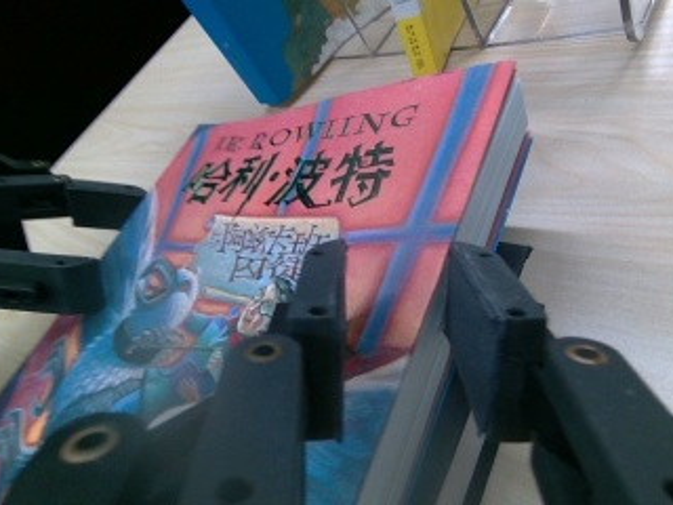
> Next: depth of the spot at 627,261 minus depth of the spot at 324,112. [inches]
-1.1 in
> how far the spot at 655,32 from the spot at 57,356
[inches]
11.4 in
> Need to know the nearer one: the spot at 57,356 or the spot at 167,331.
the spot at 167,331
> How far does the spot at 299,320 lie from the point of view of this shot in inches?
2.7 in
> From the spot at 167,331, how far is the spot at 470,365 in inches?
4.2 in
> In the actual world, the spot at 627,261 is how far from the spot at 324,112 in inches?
4.7 in
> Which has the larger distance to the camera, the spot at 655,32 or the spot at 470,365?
the spot at 655,32
